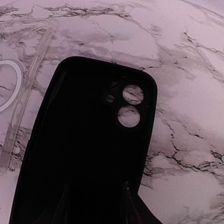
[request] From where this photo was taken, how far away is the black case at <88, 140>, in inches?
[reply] 4.2
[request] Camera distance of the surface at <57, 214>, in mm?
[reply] 62
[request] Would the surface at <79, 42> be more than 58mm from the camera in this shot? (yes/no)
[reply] yes
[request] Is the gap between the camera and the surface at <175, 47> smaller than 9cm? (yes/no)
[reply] no
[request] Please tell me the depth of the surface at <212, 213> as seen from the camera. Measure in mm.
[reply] 97
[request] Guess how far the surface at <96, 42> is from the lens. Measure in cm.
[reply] 13.7
